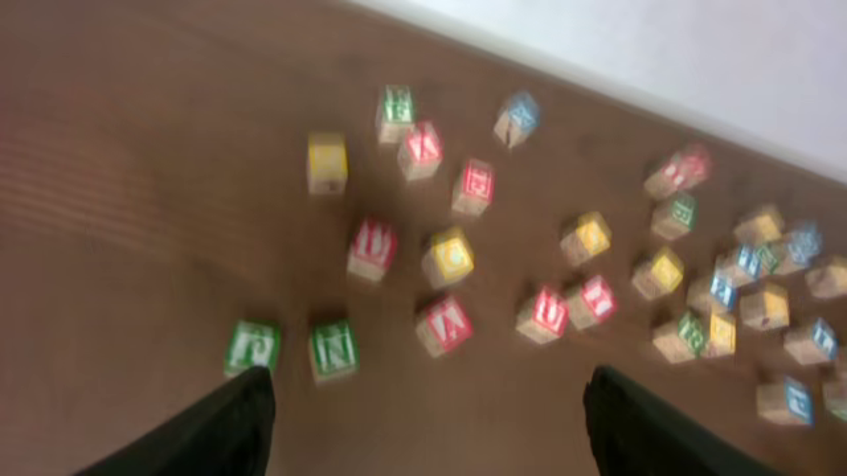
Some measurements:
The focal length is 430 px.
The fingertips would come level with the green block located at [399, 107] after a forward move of 347 mm.
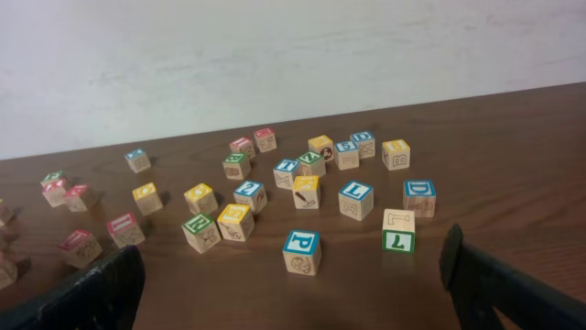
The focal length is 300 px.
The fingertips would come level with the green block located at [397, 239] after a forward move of 162 mm.
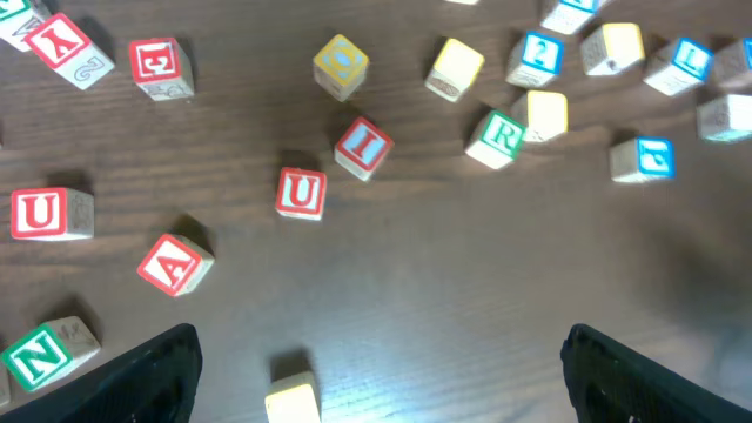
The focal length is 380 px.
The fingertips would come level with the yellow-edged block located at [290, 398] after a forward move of 93 mm.
